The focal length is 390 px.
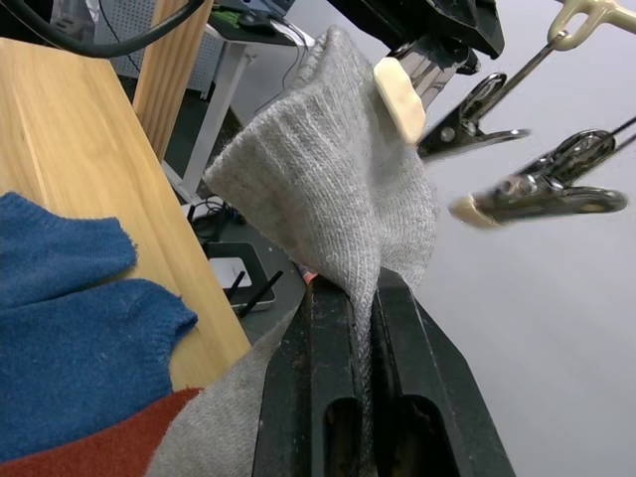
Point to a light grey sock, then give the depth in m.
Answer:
[337,188], 0.077 m

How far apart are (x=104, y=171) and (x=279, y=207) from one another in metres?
0.295

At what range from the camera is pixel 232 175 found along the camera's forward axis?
3.31 inches

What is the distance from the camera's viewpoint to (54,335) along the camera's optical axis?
0.202 m

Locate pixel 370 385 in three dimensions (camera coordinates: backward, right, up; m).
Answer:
(-0.069, 0.010, -0.027)

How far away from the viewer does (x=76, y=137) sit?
1.071 ft

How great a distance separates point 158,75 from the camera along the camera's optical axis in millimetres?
387

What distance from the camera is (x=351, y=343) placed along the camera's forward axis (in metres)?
0.065

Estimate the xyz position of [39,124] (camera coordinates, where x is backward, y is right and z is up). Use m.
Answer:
(-0.315, -0.229, 0.092)

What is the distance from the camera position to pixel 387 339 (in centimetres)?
6.6

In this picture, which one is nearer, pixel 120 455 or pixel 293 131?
pixel 293 131

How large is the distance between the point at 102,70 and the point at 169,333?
32.7cm

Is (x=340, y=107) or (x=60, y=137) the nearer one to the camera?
(x=340, y=107)

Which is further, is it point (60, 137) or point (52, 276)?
point (60, 137)

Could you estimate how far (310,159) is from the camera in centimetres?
7.5

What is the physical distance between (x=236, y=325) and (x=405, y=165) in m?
0.198

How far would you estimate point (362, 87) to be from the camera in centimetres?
10.5

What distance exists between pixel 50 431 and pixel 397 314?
193 mm
